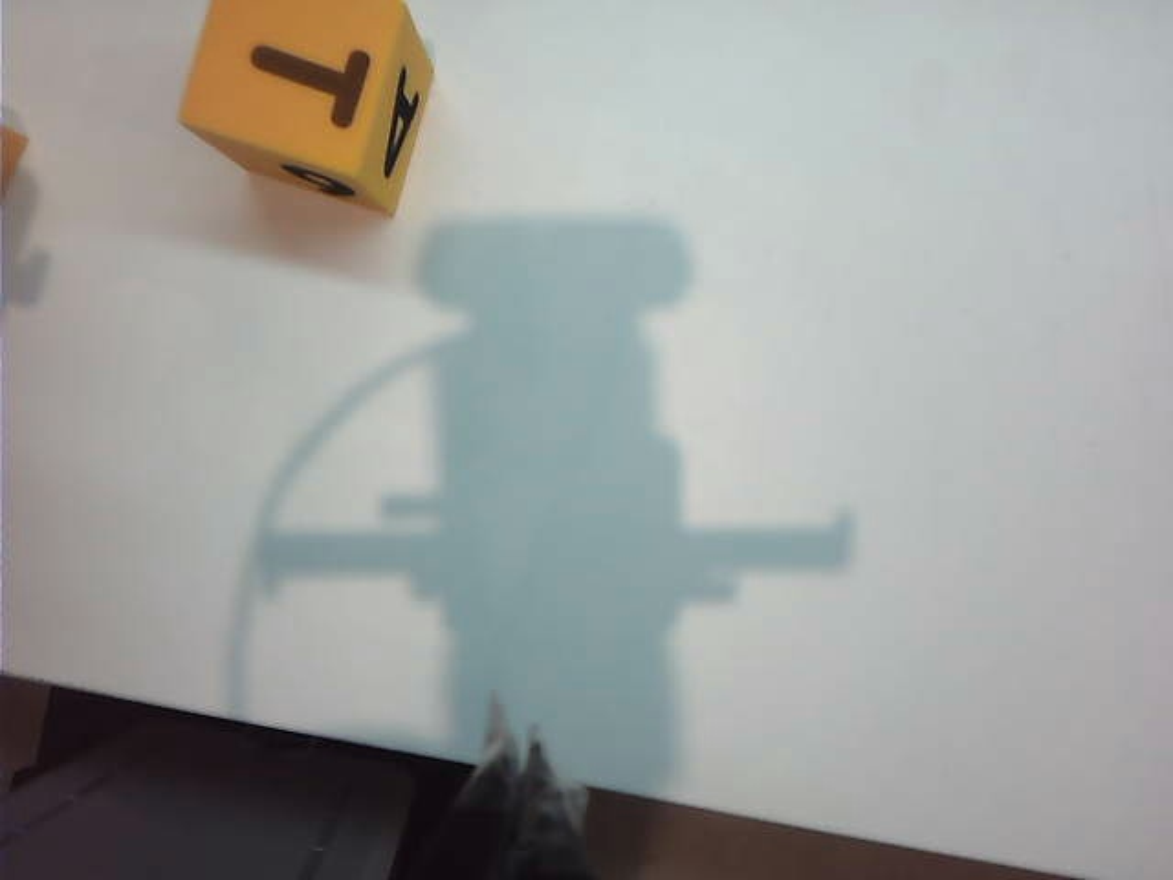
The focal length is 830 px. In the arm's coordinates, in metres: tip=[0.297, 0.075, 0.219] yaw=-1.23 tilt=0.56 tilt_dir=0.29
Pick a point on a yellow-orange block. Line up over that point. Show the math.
Yellow-orange block: pixel (306, 90)
Going straight down, the gripper lands at: (560, 547)
Offset right in the image ≈ -0.070 m
Offset up in the image ≈ 0.131 m
Image right, in the arm's axes = (cos(yaw), sin(yaw)) = (cos(-1.23), sin(-1.23)) = (0.334, -0.942)
Image up, in the arm's axes = (-sin(yaw), cos(yaw)) = (0.942, 0.334)
Move = offset right × image right + offset up × image up = -0.070 × (0.334, -0.942) + 0.131 × (0.942, 0.334) = (0.100, 0.110) m
Goal = tip + move = (0.297, 0.075) + (0.100, 0.110) = (0.397, 0.185) m
Length of the move = √(0.100² + 0.110²) = 0.149 m
Lined up already (within 0.02 m)? 0.149 ≥ 0.02, so no
